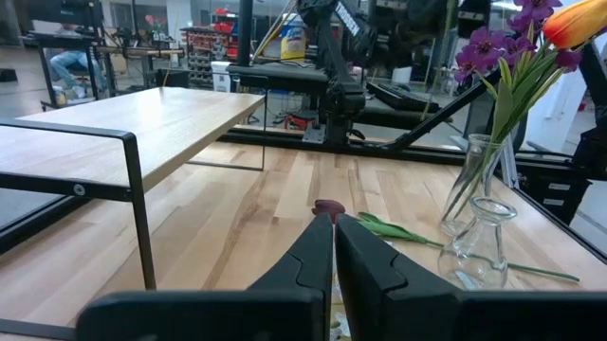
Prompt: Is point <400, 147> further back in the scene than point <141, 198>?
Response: yep

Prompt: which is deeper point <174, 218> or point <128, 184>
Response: point <174, 218>

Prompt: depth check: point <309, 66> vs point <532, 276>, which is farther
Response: point <309, 66>

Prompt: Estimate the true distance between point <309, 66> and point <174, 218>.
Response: 88.5 centimetres

